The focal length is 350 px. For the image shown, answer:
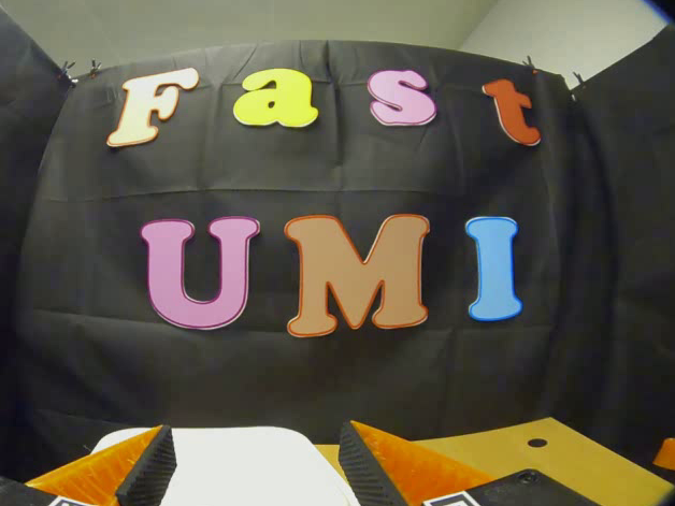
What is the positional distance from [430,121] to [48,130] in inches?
44.26

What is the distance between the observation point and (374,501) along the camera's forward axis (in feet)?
0.280

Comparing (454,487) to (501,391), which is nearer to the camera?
(454,487)

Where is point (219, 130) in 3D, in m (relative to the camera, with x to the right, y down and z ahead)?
(-0.288, -0.367, 0.792)

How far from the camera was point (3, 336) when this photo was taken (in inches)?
20.73

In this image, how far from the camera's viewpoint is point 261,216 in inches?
29.74

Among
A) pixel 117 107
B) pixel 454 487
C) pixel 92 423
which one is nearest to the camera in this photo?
pixel 454 487

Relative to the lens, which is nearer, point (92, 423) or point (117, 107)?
point (92, 423)

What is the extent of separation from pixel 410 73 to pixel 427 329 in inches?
31.59

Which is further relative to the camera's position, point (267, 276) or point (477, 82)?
point (477, 82)

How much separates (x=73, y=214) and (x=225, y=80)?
2.033ft

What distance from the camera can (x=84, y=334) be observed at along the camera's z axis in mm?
671

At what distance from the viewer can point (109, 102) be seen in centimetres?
78.2

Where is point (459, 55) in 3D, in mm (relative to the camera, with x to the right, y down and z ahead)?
(459, -740, 915)

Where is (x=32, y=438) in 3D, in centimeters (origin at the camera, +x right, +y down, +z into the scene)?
(-84.8, 63.6, 54.4)

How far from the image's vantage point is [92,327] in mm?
680

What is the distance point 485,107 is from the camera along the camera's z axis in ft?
2.803

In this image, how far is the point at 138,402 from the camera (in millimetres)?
678

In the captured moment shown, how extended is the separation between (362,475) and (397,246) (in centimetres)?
68.3

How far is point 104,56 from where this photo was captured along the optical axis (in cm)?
134.6

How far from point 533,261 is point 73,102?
147.8 cm

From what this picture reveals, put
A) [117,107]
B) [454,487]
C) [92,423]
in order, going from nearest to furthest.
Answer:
[454,487], [92,423], [117,107]

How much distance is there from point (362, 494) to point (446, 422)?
79.7 cm
